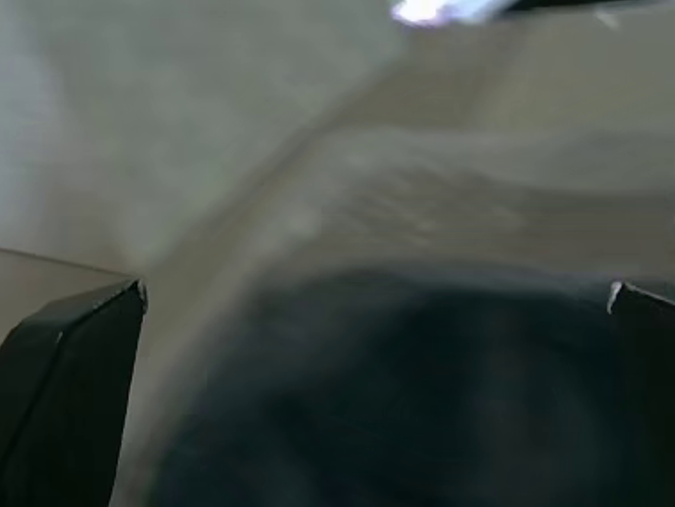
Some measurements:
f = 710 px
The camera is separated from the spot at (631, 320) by 0.098 m.
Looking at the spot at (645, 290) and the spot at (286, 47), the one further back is the spot at (286, 47).
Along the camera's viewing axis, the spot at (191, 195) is 0.334 m out.
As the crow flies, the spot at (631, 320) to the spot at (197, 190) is 0.265 m.
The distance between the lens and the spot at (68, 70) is 0.275 m.
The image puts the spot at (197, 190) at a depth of 0.337 m.
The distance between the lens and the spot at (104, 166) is 0.293 m.
